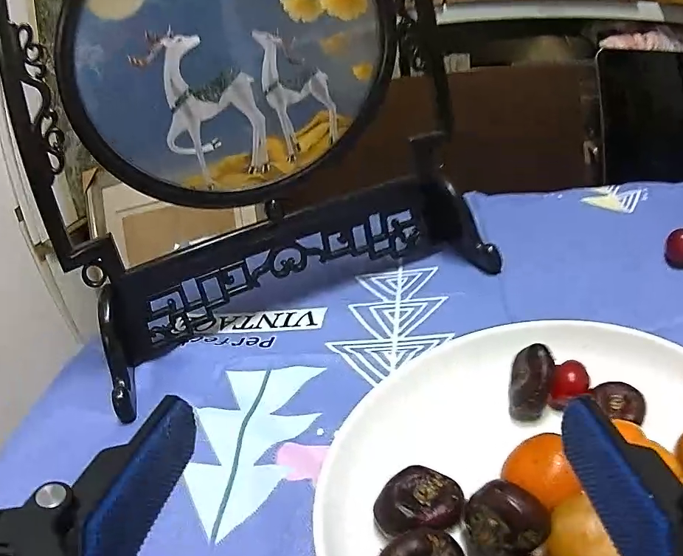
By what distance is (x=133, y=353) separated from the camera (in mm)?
401

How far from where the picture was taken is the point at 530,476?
0.18 m

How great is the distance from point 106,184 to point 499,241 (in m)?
1.22

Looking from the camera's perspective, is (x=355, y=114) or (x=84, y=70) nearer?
(x=84, y=70)

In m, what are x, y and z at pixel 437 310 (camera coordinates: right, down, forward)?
(0.086, 0.029, 0.402)

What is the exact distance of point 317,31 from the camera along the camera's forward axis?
0.36 m

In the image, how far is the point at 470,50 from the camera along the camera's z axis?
105.5cm

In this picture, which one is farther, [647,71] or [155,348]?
[647,71]

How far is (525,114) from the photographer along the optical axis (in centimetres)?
101.5

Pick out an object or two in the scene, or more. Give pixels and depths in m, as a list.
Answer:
- white plate (458, 373): 0.287 m

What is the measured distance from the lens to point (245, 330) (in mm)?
431

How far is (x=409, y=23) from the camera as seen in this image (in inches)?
15.44

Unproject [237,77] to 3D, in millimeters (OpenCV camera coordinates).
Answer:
(-92, -171, 355)

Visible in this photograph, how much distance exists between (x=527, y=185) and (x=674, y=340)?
2.893ft

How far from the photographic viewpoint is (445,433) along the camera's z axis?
0.26 m

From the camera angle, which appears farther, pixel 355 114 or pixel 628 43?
pixel 628 43

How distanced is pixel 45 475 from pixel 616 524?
388 mm

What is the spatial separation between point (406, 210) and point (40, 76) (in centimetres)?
38.1
